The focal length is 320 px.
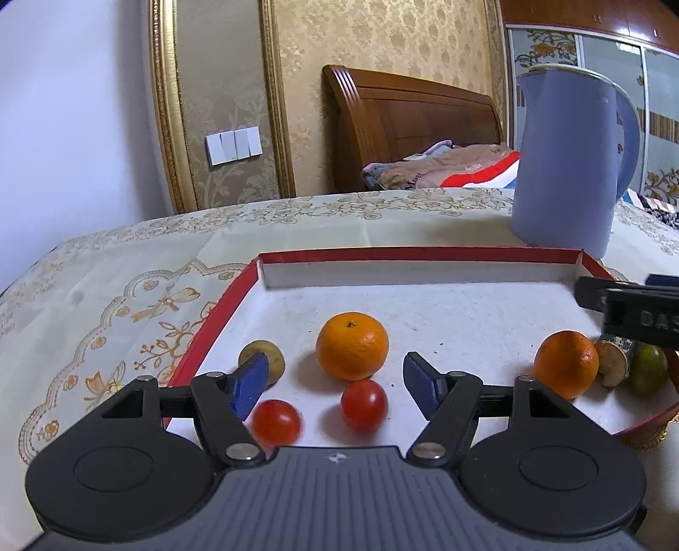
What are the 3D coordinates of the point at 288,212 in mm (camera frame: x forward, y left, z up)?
(480, 73, 107)

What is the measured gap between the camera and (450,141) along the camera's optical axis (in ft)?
4.73

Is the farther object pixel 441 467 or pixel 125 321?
pixel 125 321

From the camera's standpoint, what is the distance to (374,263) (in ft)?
0.88

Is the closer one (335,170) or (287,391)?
(287,391)

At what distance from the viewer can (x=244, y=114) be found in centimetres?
81.0

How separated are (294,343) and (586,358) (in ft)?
0.63

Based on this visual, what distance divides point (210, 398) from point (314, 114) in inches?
44.73

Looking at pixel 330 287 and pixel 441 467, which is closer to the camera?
pixel 441 467

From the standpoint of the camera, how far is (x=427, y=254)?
0.26 meters

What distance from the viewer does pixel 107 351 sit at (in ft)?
0.72

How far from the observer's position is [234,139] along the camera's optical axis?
0.81 metres

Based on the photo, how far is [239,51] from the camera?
714 mm

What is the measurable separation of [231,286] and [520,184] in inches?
13.86

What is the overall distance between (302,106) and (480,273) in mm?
971

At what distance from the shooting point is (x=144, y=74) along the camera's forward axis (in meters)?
0.60

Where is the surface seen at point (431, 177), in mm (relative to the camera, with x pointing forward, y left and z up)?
(963, -309, 341)

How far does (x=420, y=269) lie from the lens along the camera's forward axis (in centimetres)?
26.5

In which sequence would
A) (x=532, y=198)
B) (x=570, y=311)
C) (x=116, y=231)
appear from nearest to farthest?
(x=570, y=311)
(x=532, y=198)
(x=116, y=231)

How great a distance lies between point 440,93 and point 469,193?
1306 millimetres

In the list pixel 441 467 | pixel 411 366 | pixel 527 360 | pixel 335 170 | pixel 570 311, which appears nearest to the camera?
pixel 441 467

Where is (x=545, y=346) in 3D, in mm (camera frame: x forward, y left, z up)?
(156, -123, -38)

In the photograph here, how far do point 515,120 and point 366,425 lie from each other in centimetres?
374.7
